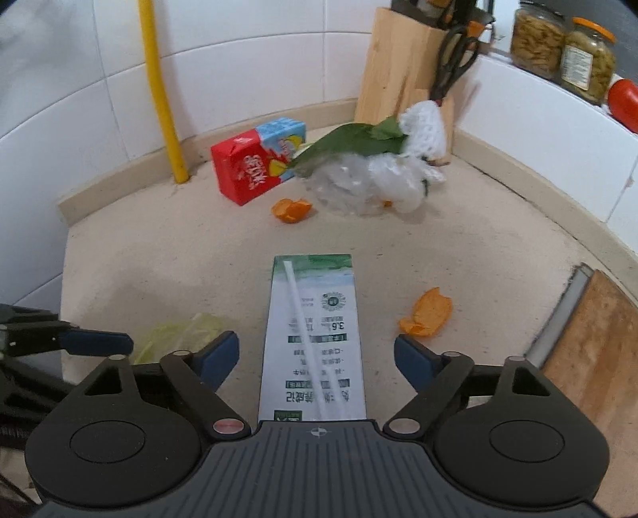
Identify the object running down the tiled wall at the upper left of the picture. It is a yellow pipe.
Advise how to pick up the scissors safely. Grip them by the handles.
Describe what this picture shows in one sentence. A black two-fingered gripper faces a cluttered corner of a kitchen counter with a red and blue carton, crumpled plastic bags, a green leaf, orange peels and a white and green packet.
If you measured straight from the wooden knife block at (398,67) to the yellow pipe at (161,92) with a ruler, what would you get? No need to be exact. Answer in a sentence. The distance is about 301 millimeters.
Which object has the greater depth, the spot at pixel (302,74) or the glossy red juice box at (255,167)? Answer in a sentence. The spot at pixel (302,74) is the more distant one.
